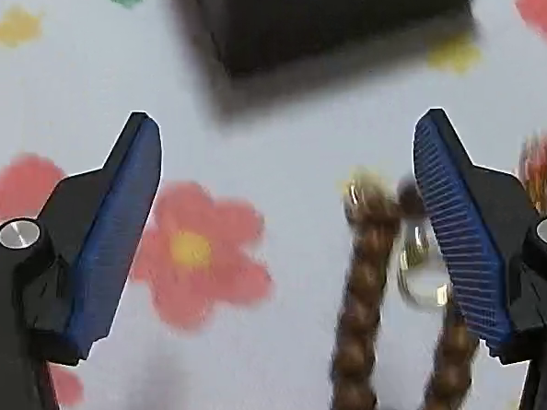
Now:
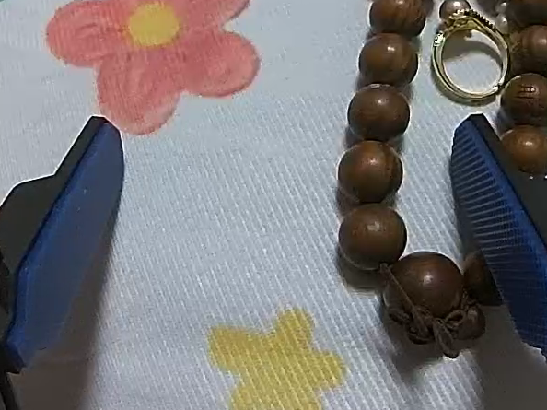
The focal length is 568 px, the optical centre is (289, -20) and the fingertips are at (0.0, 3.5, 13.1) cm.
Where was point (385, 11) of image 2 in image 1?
[362, 244]
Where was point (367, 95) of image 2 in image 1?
[350, 306]
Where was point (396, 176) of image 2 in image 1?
[370, 362]
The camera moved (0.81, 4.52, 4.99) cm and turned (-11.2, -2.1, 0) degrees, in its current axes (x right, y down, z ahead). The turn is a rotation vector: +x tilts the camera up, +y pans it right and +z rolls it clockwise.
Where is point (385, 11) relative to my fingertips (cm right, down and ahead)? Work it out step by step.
In image 1: (362, 244)
Lens distortion: too large to triangulate
Depth ≈ 13.5 cm
Right of the camera = (x − centre x) × depth / focal length = (385 − 289) × 13.5 / 568 = 2.3 cm
Down from the camera = (y − centre y) × depth / focal length = (11 − (-20)) × 13.5 / 568 = 0.7 cm
From the fingertips = (right, down, depth) − fingertips = (2.3, 0.7, 13.5) − (0.0, 3.5, 13.1) = (2.3, -2.8, 0.4) cm
Between the fingers? no
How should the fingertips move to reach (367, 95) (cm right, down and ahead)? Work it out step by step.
In image 1: (350, 306)
Lens distortion: too large to triangulate
Depth ≈ 12.1 cm
Right of the camera = (x − centre x) × depth / focal length = (367 − 289) × 12.1 / 568 = 1.7 cm
Down from the camera = (y − centre y) × depth / focal length = (95 − (-20)) × 12.1 / 568 = 2.4 cm
From the fingertips = (right, down, depth) − fingertips = (1.7, 2.4, 12.1) − (0.0, 3.5, 13.1) = (1.7, -1.1, -1.0) cm
Between the fingers? maybe
